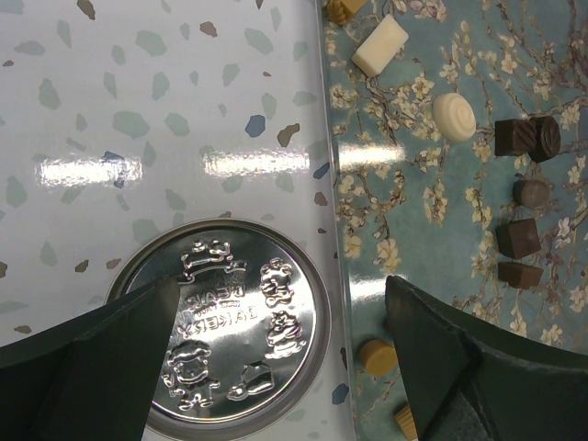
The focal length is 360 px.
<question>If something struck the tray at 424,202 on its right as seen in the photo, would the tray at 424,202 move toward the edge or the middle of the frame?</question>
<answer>The middle.</answer>
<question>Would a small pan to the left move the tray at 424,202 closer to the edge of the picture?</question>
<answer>Yes.</answer>
